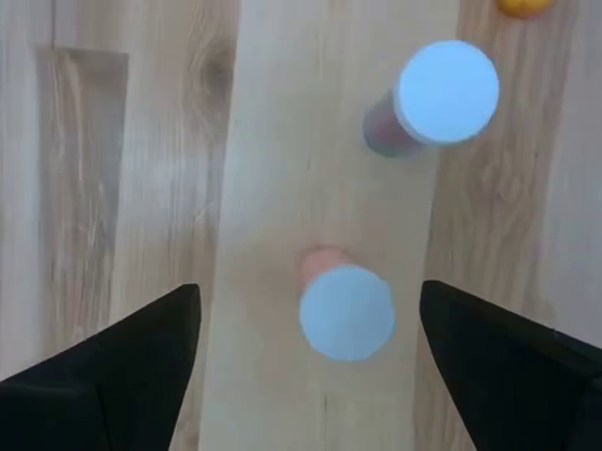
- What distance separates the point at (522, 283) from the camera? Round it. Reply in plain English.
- The estimated depth of the point at (522, 283) from the camera is 18 centimeters.
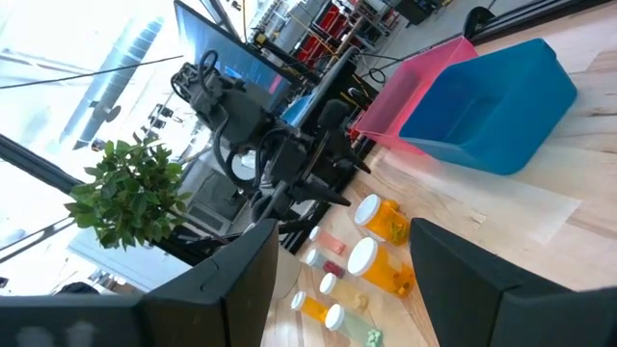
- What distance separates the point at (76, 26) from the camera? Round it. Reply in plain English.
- The estimated depth of the point at (76, 26) from the camera is 322 centimeters.
